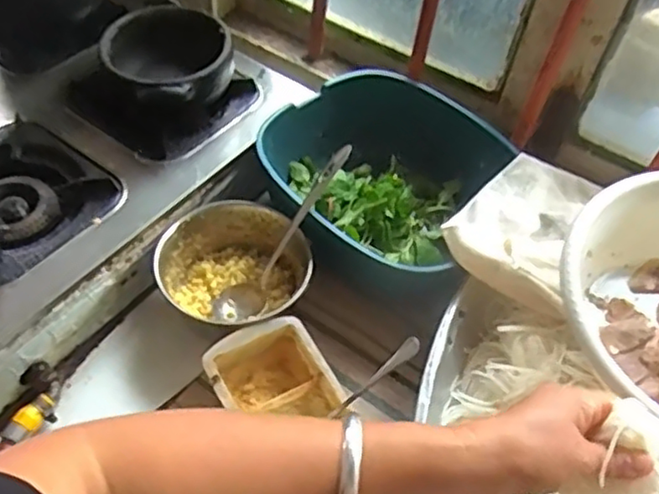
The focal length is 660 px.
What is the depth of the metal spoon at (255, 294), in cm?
68.1
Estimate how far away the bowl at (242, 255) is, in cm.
71.5
